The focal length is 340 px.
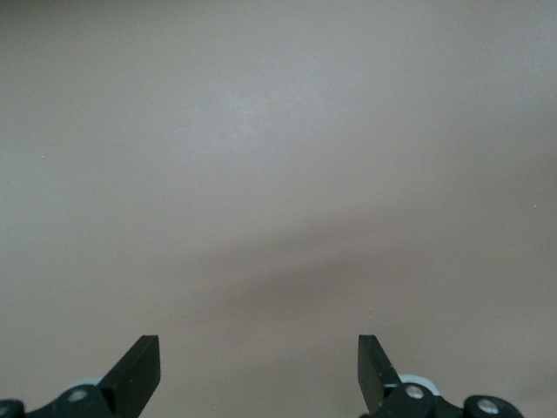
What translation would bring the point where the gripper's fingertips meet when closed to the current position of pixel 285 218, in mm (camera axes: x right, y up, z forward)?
(18, 53, 407)

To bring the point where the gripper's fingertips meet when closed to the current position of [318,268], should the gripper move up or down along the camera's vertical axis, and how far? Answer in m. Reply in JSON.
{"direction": "down", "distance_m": 0.035}

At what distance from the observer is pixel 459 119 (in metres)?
0.554

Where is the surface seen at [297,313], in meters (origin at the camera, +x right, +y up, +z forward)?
(0.028, -0.180, 0.599)

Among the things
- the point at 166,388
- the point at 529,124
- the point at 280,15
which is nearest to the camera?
the point at 280,15

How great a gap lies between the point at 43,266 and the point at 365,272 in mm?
557

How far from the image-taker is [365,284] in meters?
0.594

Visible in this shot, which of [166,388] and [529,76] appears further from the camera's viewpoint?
[166,388]

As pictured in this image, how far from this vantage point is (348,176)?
0.564 metres

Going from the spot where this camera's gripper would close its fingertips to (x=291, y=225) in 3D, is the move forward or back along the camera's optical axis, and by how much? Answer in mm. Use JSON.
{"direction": "forward", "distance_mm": 409}

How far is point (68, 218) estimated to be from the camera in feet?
1.842

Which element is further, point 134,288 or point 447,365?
point 447,365

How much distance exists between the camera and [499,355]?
62.3 centimetres

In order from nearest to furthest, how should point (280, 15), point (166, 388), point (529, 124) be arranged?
point (280, 15)
point (529, 124)
point (166, 388)

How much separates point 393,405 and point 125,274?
569 millimetres

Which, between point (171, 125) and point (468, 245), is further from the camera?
point (468, 245)

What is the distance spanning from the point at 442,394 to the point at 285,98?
0.612 m

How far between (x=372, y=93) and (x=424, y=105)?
0.292ft

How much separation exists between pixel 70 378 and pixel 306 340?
1.430 ft

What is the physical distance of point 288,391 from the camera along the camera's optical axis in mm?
623

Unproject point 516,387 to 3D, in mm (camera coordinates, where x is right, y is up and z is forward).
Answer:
(446, -332, 634)

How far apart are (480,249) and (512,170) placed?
0.145m

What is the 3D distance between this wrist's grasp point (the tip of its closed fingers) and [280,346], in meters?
0.479

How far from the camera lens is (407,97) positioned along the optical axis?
546 mm

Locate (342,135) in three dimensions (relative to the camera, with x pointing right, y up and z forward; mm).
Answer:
(100, 127, 552)

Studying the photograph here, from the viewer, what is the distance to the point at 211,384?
61.6cm

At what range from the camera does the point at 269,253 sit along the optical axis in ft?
1.904
